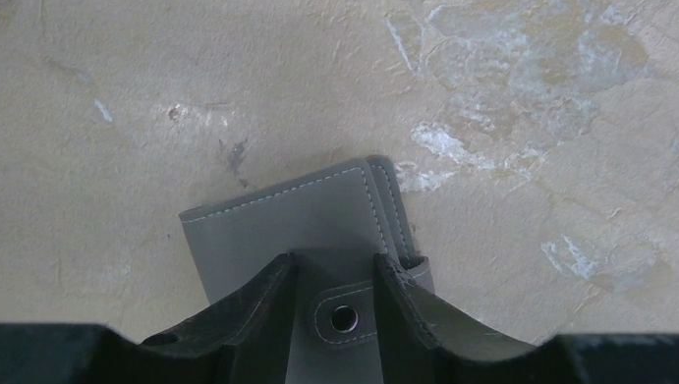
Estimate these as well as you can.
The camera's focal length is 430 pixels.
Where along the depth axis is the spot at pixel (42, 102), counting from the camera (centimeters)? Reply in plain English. The spot at pixel (42, 102) sits about 15.9 cm away.
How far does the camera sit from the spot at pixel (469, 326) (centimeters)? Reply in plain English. I'd say 8.3 cm.
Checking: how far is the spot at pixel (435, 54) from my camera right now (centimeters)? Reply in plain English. Roughly 15.8 cm from the viewpoint.
